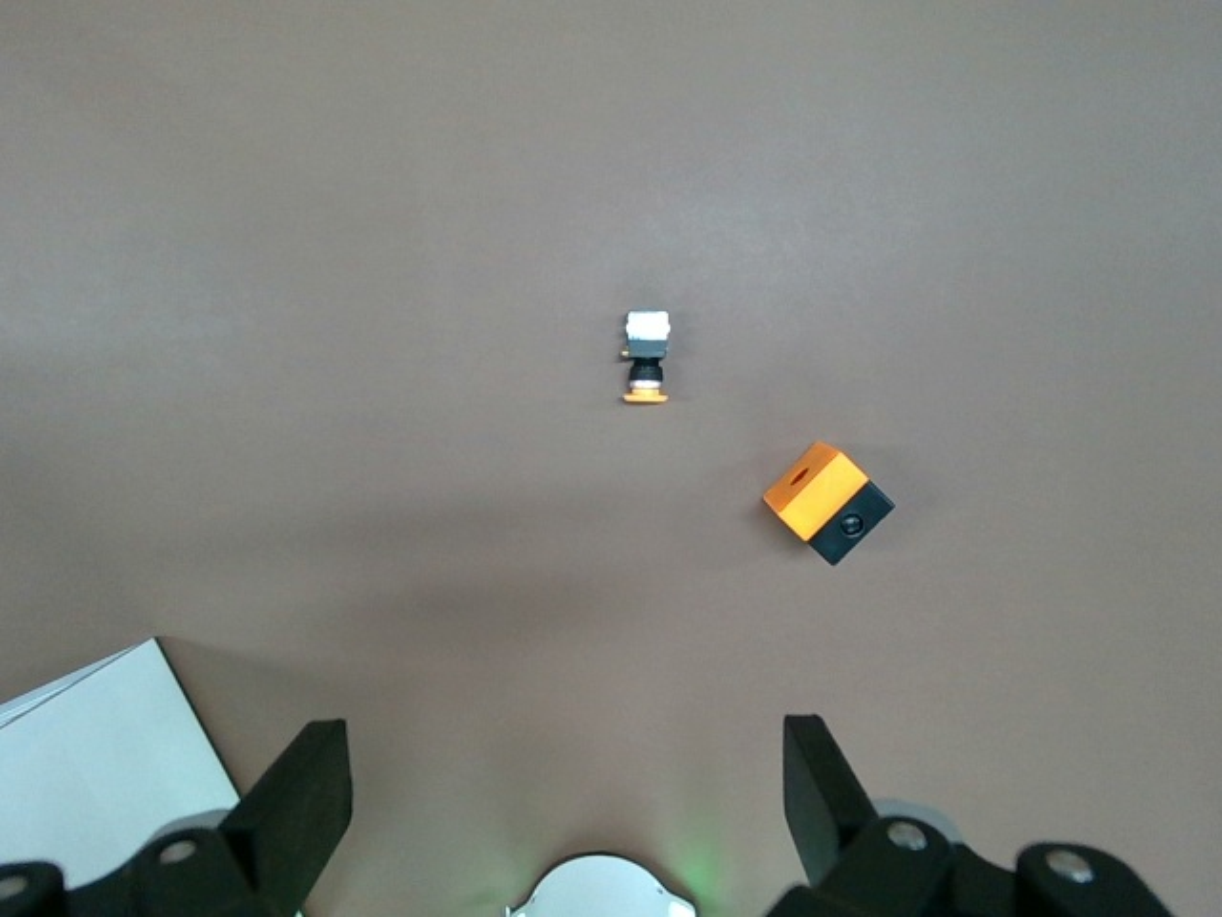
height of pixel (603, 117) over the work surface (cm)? 0.0 cm
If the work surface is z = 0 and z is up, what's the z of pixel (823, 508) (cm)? 7.6 cm
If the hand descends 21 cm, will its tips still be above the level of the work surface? Yes
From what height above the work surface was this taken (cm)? 65.8 cm
